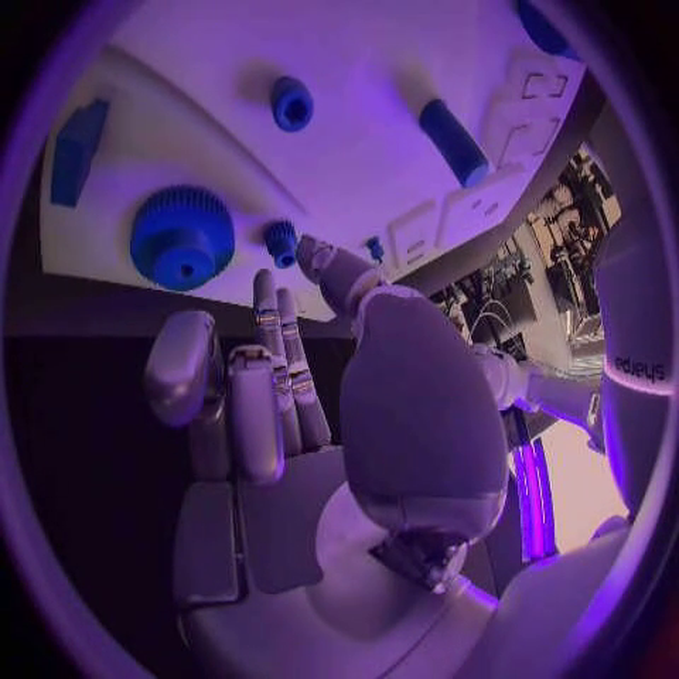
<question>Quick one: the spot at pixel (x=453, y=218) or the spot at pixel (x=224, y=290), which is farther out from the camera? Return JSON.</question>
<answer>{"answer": "spot at pixel (x=453, y=218)"}</answer>
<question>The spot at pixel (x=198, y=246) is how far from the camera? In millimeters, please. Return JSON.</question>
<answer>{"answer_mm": 78}</answer>
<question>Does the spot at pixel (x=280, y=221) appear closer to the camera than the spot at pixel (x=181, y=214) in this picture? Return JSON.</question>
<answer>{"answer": false}</answer>
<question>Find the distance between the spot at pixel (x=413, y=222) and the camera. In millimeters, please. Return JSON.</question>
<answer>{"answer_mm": 166}</answer>
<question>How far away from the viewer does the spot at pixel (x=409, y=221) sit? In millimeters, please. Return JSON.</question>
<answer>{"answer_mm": 164}</answer>
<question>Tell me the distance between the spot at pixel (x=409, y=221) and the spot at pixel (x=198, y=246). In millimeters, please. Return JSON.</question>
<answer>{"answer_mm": 175}</answer>
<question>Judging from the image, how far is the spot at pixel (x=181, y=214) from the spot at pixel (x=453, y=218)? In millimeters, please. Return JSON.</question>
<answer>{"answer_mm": 251}</answer>
